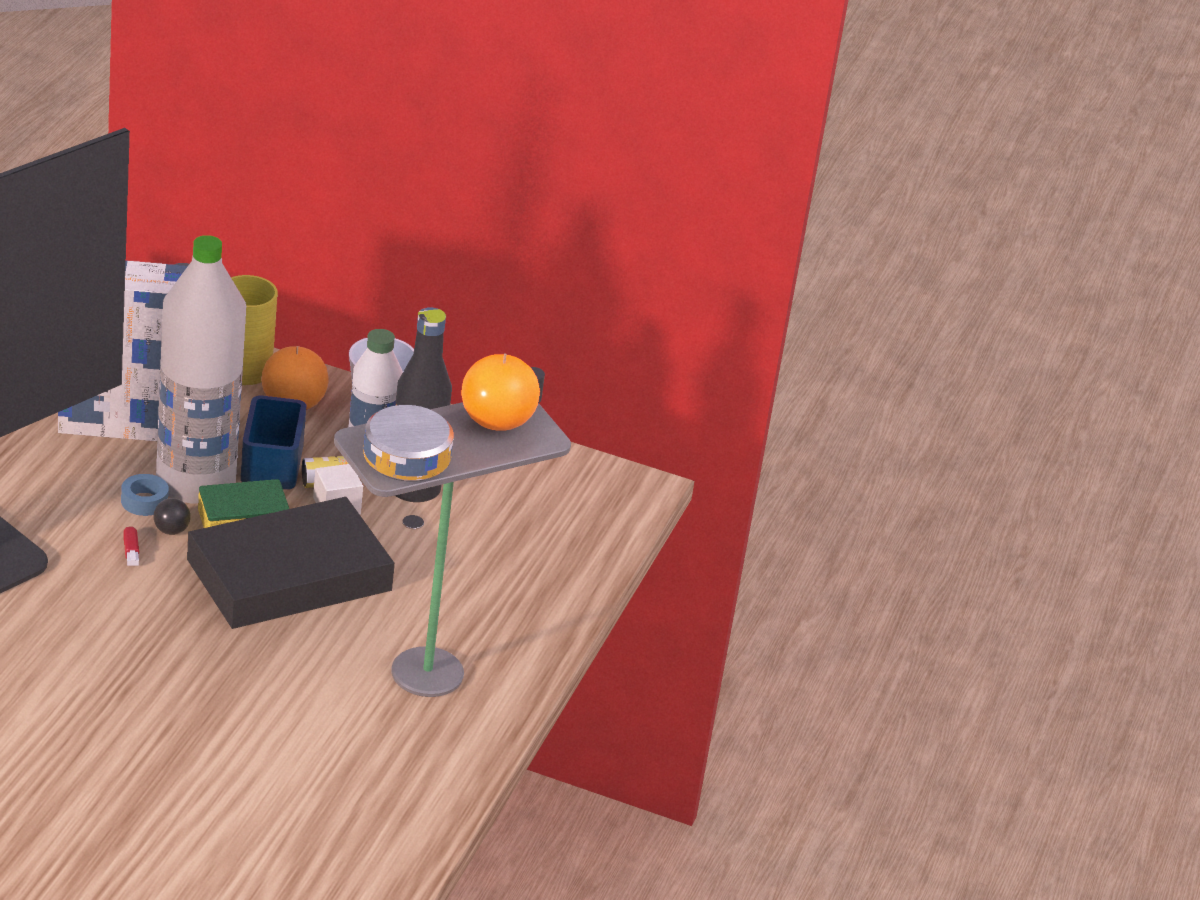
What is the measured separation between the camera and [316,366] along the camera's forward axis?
3.461 meters

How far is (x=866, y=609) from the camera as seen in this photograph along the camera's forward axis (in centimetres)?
458.7

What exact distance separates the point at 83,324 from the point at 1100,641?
196.2 centimetres

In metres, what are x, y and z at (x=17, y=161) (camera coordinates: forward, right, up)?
(5.326, -1.021, 0.506)

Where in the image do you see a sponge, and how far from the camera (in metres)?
(239, 501), 3.291 metres

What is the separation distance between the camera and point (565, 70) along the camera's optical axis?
3591 millimetres

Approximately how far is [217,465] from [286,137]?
625 mm

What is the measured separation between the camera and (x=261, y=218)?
12.683 ft

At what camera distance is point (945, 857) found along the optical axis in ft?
13.664

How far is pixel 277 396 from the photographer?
11.341ft

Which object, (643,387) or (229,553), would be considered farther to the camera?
(643,387)

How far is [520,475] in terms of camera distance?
11.302 feet

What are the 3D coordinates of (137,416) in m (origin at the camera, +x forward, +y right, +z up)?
(3.394, -0.517, 0.037)

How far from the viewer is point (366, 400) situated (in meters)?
3.383

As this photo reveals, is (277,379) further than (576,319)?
No

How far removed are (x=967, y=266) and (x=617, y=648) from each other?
5.356 ft

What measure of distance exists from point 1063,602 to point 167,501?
1.831 metres

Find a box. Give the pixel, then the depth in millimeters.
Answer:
(289, 562), 3206 millimeters
